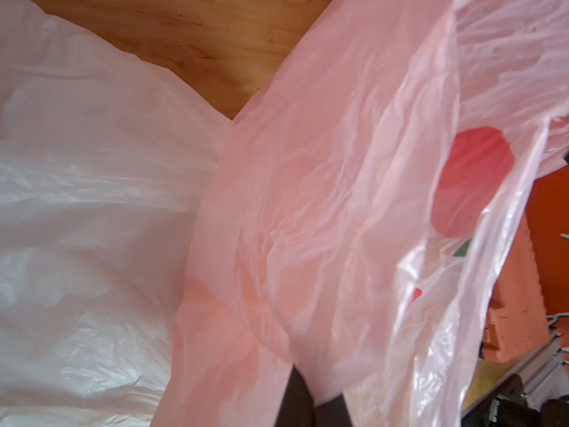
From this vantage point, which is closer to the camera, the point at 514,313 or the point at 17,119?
the point at 17,119

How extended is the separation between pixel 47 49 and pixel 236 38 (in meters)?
0.240

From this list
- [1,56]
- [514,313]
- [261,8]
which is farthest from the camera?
[514,313]

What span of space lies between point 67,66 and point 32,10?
1.84 inches

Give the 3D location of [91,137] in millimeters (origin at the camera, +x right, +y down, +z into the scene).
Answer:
(-154, -58, 246)

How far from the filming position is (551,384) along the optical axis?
605 millimetres

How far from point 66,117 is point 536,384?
89.8 cm

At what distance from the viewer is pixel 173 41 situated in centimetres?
37.0

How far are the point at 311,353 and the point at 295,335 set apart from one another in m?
0.011

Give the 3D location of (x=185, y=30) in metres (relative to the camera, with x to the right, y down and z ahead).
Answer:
(-0.126, -0.223, 0.379)

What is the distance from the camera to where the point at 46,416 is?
0.852 ft

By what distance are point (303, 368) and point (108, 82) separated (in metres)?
0.254

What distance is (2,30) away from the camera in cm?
22.9

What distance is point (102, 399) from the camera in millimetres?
270

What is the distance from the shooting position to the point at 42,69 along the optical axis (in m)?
0.229

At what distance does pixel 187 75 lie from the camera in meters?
0.369

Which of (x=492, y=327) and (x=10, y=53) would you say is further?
(x=492, y=327)

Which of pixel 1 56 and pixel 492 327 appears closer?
pixel 1 56

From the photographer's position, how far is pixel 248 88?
0.402 m

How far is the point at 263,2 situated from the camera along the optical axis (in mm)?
438

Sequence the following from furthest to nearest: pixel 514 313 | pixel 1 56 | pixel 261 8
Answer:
pixel 514 313
pixel 261 8
pixel 1 56

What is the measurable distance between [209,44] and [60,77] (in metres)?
0.208

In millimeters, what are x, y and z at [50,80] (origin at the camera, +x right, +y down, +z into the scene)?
(-174, -94, 230)
